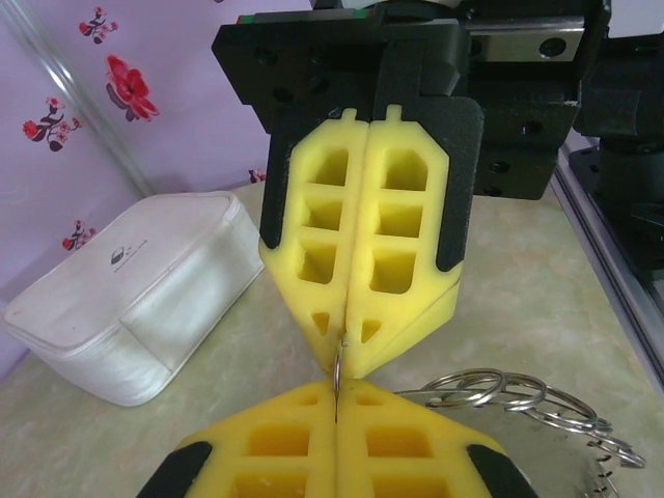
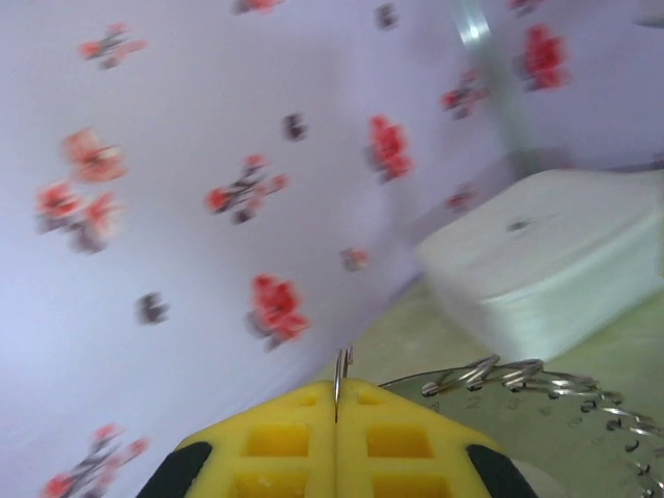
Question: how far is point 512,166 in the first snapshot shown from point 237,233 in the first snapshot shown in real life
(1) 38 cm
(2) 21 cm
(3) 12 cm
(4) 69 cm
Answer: (1) 38 cm

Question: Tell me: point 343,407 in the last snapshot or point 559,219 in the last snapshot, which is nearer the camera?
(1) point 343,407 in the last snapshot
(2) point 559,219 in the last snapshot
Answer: (1) point 343,407 in the last snapshot

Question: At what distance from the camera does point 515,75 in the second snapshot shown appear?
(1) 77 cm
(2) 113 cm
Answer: (1) 77 cm

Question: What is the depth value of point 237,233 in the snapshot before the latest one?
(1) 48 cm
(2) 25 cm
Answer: (1) 48 cm

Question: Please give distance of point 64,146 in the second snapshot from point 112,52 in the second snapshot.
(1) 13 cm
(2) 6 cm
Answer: (1) 13 cm

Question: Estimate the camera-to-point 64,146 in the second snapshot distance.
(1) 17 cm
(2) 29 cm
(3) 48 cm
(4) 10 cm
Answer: (3) 48 cm

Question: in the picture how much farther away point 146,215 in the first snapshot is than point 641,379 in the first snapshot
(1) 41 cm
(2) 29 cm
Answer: (2) 29 cm

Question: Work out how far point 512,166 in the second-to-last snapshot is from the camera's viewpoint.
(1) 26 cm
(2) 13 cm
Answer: (2) 13 cm

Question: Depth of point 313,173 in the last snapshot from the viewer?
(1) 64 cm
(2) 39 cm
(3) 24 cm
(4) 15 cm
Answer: (1) 64 cm

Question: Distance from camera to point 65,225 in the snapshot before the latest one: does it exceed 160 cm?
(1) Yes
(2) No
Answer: (2) No

